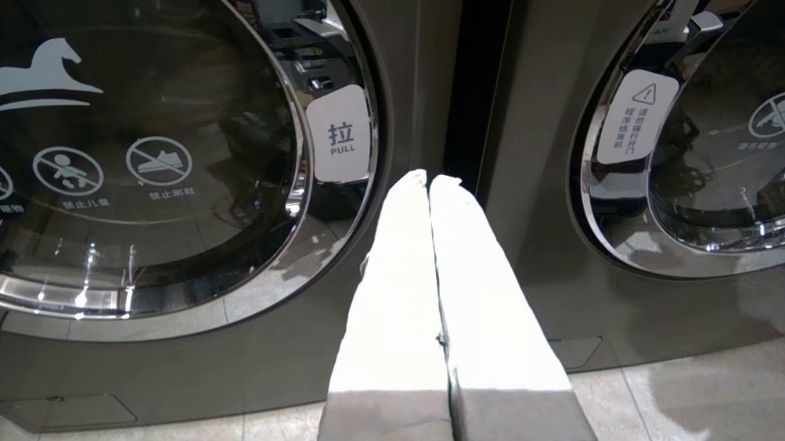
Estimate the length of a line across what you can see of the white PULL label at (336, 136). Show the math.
Actual size ≈ 5.0 cm
Edge pixels: (313, 141), (370, 131)
Size in pixels = √((370 − 313)² + (141 − 131)²) = 58 px
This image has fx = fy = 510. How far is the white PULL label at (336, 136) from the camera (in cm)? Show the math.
Distance from the camera = focal length × actual size / size in pixels = 510 × 5.0 / 58 = 44.0 cm
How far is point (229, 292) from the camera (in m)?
0.57
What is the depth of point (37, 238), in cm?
48.6
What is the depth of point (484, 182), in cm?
56.0
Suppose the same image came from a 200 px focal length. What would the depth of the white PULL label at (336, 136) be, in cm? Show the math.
Distance from the camera = focal length × actual size / size in pixels = 200 × 5.0 / 58 = 17.2 cm
